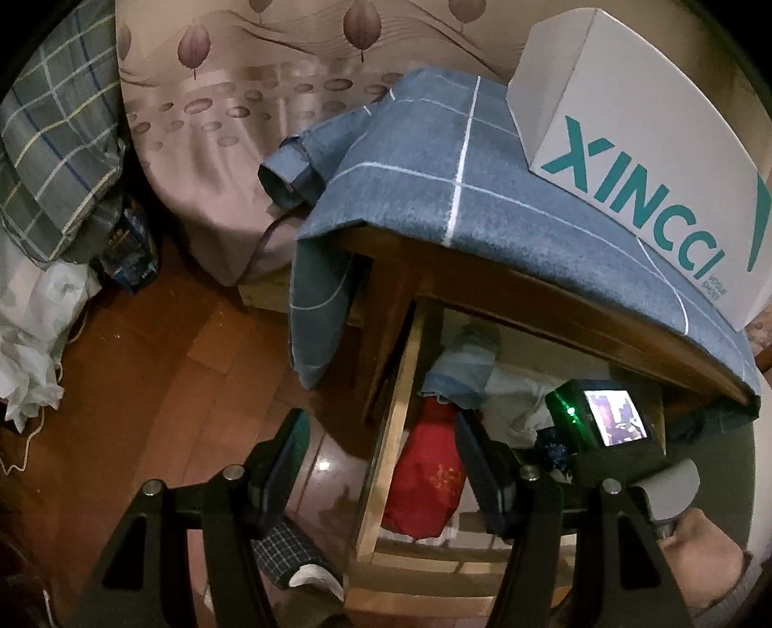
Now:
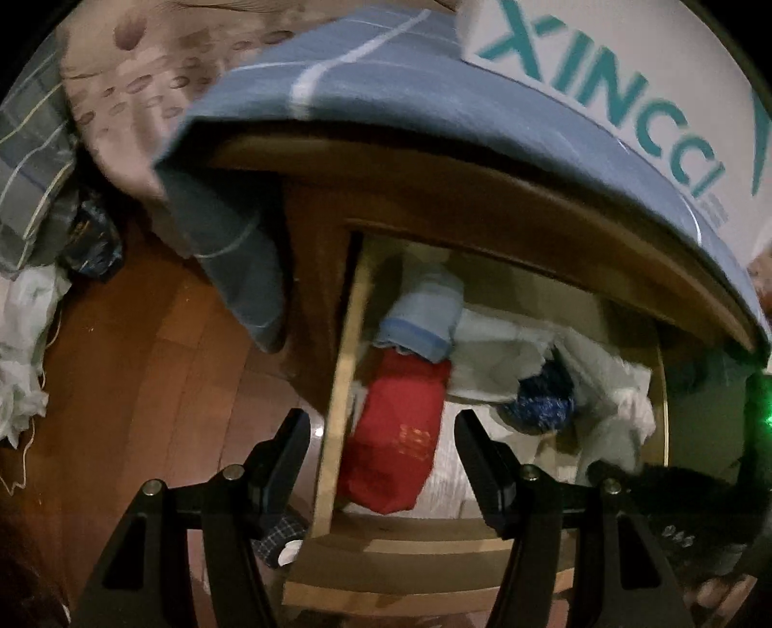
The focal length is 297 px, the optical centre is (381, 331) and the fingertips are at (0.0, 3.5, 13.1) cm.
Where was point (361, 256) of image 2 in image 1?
[415, 318]
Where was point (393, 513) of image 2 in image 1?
[425, 539]
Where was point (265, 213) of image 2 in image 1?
[349, 276]
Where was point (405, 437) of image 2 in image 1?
[441, 474]
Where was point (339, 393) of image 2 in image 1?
[392, 434]
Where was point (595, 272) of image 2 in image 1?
[608, 345]
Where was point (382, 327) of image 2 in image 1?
[427, 379]
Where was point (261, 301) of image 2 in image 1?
[323, 347]
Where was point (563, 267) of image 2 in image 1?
[583, 340]
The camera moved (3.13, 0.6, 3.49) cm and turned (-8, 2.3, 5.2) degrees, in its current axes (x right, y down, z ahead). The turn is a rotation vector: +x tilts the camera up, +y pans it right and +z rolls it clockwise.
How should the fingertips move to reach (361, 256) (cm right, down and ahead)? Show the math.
Same point in image 1: (415, 318)
Lens distortion: small
With the camera's turn undone = (415, 318) rotated by (8, -2.3, -5.2) degrees = (400, 274)
Shift in x = 400 - 361 = 39 px
Pixels from centre = 400 - 381 = 19 px
Depth = (focal length * move right - pixels from centre * move ahead) / shift = (297 * 3.13 - 19 * 3.49) / 39 = (929.61 - 66.31) / 39 = 863.3 / 39 = 22.1 cm
Right of the camera = (x - centre x) * depth / focal length = (361 - 381) * 22.1 / 297 = -1.5 cm
Down from the camera = (y - centre y) * depth / focal length = (256 - 331) * 22.1 / 297 = -5.6 cm
From the fingertips = (right, down, depth) - fingertips = (-1.5, -5.6, 22.1) - (0.0, 3.5, 13.1) = (-1.5, -9.1, 9.0) cm
Would closing now pinch that exact spot? no
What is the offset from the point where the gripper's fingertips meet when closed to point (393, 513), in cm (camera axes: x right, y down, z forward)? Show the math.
Same point in image 1: (425, 539)
Lens distortion: too large to triangulate
Depth by eye: about 21.4 cm
Right of the camera: about 1.0 cm
Down from the camera: about 15.1 cm
From the fingertips = (right, down, depth) - fingertips = (1.0, 15.1, 21.4) - (0.0, 3.5, 13.1) = (1.0, 11.6, 8.3) cm
Would closing now pinch that exact spot? no
